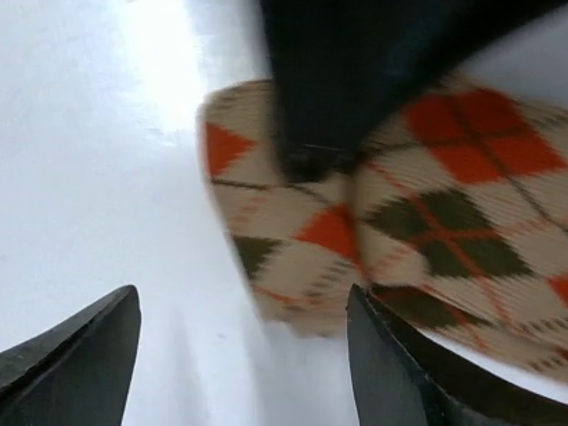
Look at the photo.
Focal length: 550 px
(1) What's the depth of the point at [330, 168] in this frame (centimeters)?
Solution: Somewhere near 17.7cm.
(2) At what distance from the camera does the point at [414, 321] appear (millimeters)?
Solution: Close to 196mm.
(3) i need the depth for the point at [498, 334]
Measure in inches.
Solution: Roughly 7.5in from the viewpoint.
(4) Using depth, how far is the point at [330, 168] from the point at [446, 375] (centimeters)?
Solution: ~9.8cm
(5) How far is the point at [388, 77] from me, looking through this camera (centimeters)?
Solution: Close to 14.9cm.
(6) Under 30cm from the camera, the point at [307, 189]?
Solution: yes
